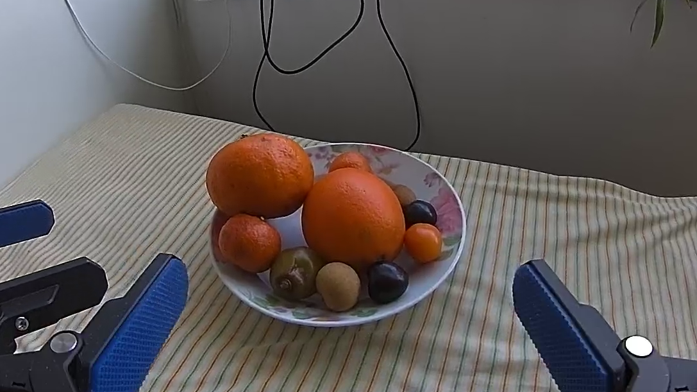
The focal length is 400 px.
**Question:** Which of the dark plum or the mandarin at (249, 241) does not have the other one to its left, from the camera's view?
**Answer:** the mandarin

**Question:** If a divider were set up midway between the mandarin at (249, 241) and the dark plum, which compartment would the dark plum end up in, from the camera's view: right or left?
**Answer:** right

